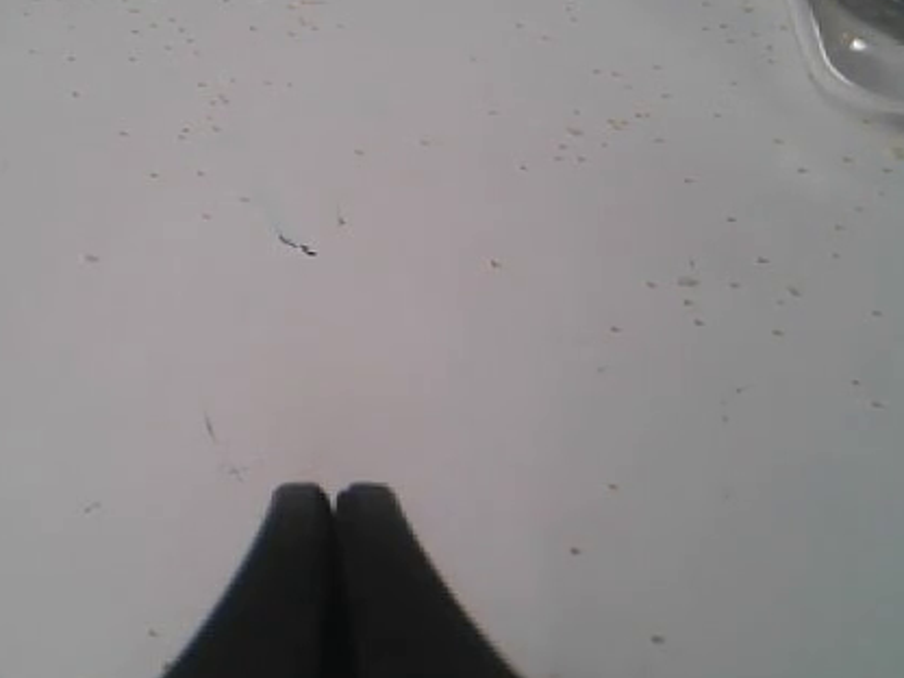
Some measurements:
how far left or right do the fingers have to go to be in line with the tray at (x=842, y=46)
No need to be exact.
Right 18 centimetres.
For pointing straight at the tray at (x=842, y=46), is the needed shift up or down in the camera frame?
Up.
